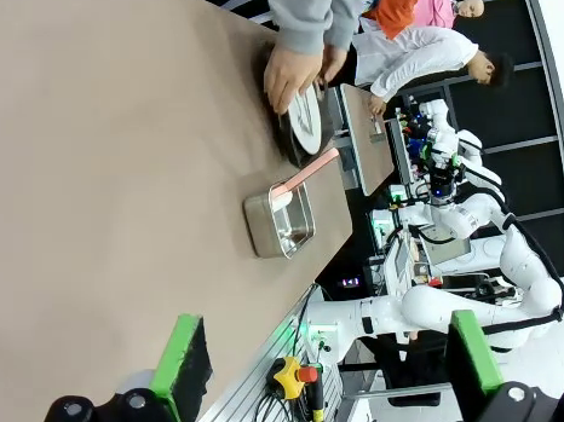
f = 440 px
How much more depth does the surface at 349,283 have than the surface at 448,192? 162.6 centimeters.
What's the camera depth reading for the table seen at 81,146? 42.9 centimeters.
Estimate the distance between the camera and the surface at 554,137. 406.4 centimeters.
